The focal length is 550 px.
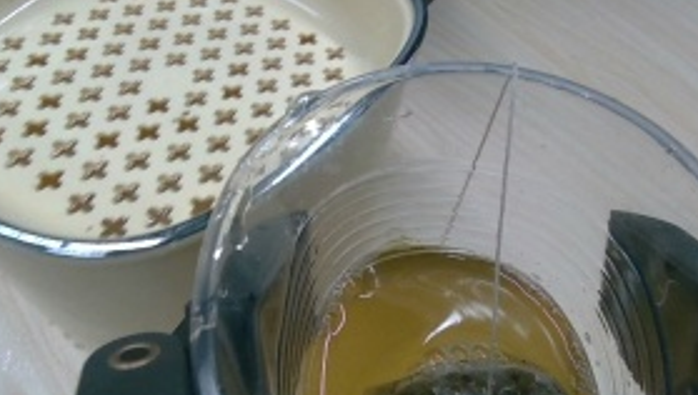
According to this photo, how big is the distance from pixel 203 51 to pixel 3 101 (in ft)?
0.200

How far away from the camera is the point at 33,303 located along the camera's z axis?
24.3 cm

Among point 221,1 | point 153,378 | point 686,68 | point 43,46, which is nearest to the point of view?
point 153,378

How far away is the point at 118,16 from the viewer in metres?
0.202

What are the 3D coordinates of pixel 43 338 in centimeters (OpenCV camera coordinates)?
(-12.4, 5.8, 23.5)

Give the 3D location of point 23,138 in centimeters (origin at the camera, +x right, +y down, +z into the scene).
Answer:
(-9.3, -1.7, 16.8)

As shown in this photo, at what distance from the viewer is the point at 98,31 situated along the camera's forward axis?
0.198 metres

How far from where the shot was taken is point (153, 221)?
0.150 metres

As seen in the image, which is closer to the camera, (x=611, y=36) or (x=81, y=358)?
(x=81, y=358)

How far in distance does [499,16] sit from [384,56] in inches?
10.10

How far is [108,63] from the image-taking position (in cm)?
18.6

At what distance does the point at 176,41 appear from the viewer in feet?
0.645

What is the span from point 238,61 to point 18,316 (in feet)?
0.485

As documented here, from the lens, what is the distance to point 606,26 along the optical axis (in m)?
0.391

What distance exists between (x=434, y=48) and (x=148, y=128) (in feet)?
0.788

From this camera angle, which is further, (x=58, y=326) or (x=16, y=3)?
(x=58, y=326)

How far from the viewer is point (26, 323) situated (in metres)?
0.239

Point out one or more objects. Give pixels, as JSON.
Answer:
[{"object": "cup", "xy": [293, 223]}]
